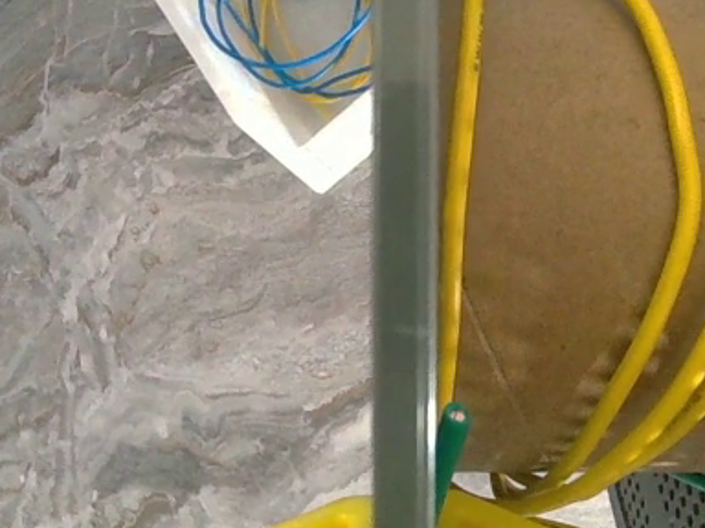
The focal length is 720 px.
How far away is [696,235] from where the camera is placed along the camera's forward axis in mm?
87

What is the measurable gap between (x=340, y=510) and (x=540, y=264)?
0.039 meters

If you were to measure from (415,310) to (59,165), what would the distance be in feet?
1.693

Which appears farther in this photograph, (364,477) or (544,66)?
(364,477)

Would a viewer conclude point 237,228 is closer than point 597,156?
No

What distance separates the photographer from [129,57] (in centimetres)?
49.3

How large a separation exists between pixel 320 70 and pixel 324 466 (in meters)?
0.237

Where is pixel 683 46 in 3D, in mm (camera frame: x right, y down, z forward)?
(44, -29, 93)

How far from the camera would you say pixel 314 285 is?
0.440 m

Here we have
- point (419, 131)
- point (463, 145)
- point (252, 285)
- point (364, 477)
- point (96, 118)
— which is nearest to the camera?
point (419, 131)

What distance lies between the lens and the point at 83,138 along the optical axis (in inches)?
19.90

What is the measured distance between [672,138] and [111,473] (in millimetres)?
477

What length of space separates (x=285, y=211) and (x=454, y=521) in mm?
376

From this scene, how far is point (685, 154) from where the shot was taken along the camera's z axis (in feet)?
0.285

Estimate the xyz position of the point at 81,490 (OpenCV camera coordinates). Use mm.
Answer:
(-185, 155, 499)

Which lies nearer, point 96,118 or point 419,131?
point 419,131

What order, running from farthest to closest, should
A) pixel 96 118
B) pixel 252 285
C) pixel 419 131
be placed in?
pixel 96 118
pixel 252 285
pixel 419 131

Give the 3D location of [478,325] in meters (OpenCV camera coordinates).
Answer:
(0.016, 0.008, 0.092)

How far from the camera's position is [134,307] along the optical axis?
48.7cm

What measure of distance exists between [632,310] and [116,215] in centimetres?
45.0

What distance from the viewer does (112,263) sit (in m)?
0.494

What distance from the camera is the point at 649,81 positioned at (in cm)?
9.2

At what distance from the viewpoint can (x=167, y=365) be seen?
1.563ft
